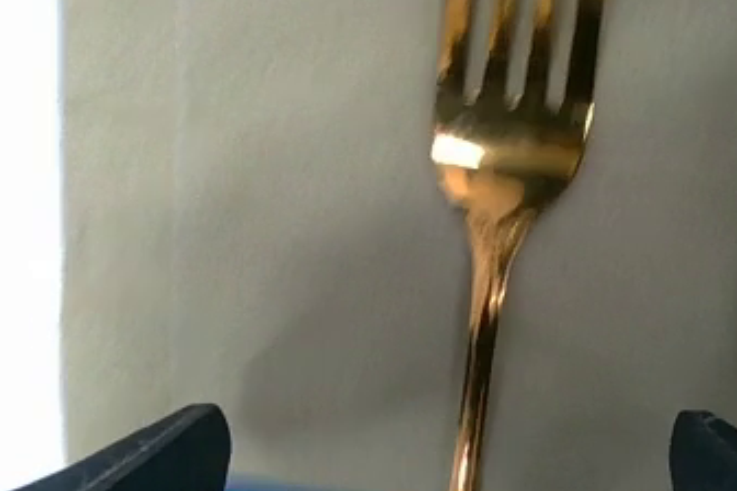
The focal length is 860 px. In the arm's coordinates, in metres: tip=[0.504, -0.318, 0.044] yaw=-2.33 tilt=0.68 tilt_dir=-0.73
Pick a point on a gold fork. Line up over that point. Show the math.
Gold fork: at (483, 290)
Spot straight below the gripper: (451, 410)
Gap right in the picture ≈ 0.006 m
Gap up in the picture ≈ 0.023 m
Picture right, in the arm's axes = (cos(yaw), sin(yaw)) = (cos(-2.33), sin(-2.33)) = (-0.688, -0.725)
Picture up, in the arm's axes = (-sin(yaw), cos(yaw)) = (0.725, -0.688)
Move = gap right * picture right + gap up * picture up = 0.006 * (-0.688, -0.725) + 0.023 * (0.725, -0.688) = (0.013, -0.020) m
New position = tip + move = (0.504, -0.318) + (0.013, -0.020) = (0.517, -0.338) m
Distance to move = sqrt(0.013^2 + (-0.020)^2) = 0.024 m
Lined up already (within 0.02 m)? 0.024 >= 0.02, so no
